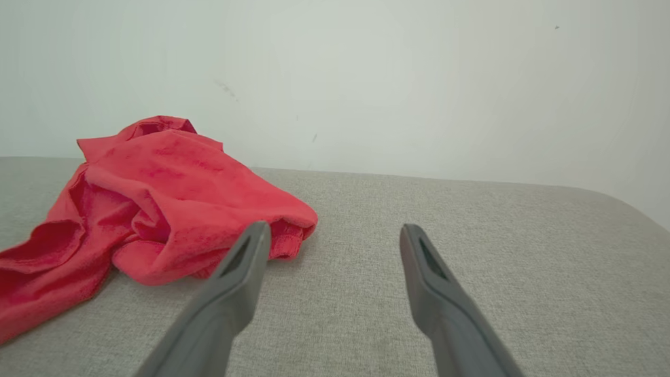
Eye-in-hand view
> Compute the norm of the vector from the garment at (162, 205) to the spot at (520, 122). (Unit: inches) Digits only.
22.7
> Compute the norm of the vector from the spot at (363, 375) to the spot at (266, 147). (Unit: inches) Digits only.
20.5
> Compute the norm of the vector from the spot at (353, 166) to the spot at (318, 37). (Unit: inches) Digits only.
9.0
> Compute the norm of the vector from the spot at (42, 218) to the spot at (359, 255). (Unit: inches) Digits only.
11.9
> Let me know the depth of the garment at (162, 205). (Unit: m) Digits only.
0.199
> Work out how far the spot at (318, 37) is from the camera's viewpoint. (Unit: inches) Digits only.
22.1
